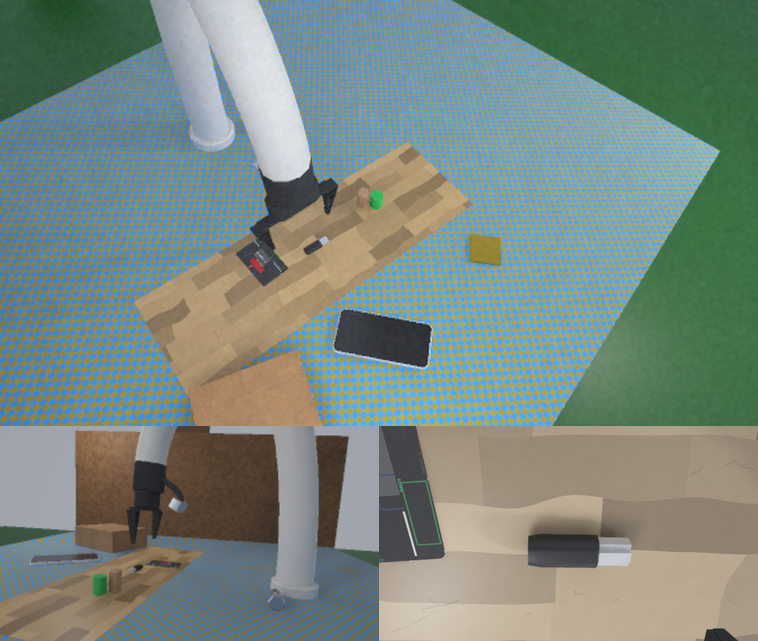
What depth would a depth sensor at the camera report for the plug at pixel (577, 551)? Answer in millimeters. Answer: 159 millimeters.
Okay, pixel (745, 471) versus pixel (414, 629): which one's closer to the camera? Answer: Pixel (745, 471).
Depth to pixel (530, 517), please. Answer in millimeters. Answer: 162 millimeters.
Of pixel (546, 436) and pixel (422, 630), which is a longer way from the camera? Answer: Pixel (422, 630).
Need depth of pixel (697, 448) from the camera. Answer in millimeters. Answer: 152 millimeters.
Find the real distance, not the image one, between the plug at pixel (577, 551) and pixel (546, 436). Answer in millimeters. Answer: 52 millimeters.
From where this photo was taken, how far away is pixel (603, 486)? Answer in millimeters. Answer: 157 millimeters.
